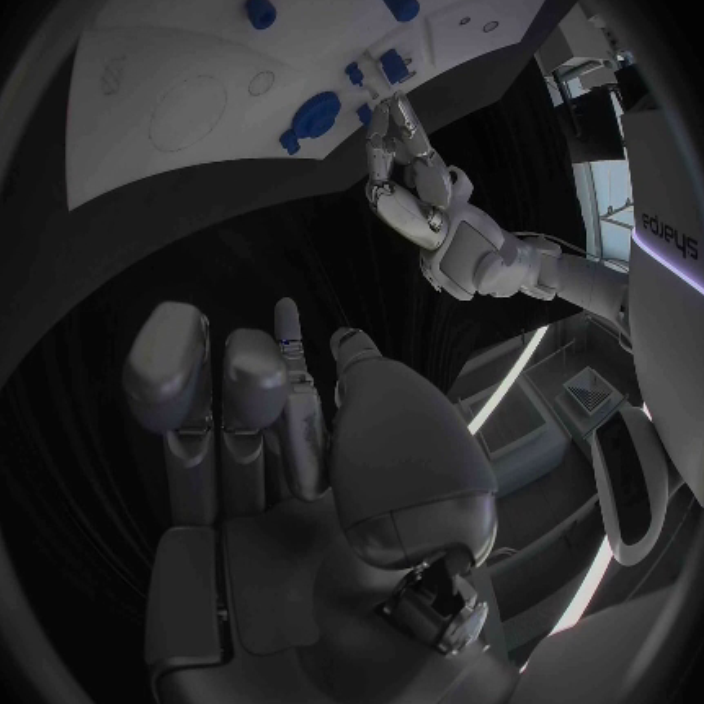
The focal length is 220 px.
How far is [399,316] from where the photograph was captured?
0.953 m

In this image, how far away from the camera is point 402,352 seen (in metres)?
0.992

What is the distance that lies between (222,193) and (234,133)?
113 millimetres

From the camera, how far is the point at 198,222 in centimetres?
25.1

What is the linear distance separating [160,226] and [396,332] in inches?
34.74

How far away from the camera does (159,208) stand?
6.18 inches

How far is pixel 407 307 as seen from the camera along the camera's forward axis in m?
0.970

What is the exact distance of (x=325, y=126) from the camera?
0.675ft

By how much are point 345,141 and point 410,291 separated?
692 mm

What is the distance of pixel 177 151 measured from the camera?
112 millimetres

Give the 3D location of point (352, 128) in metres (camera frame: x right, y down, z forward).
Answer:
(0.006, -0.296, 0.293)

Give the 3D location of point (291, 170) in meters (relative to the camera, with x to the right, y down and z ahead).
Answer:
(-0.099, -0.252, 0.320)

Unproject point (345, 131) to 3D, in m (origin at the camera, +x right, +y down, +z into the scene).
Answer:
(-0.005, -0.291, 0.293)

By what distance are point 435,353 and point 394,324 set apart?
348mm

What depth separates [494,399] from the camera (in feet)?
4.815

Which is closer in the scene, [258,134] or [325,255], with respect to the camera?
[258,134]

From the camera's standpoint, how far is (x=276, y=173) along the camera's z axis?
0.978 feet

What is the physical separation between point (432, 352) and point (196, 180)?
112.7 cm

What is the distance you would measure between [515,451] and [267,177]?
8.203 feet
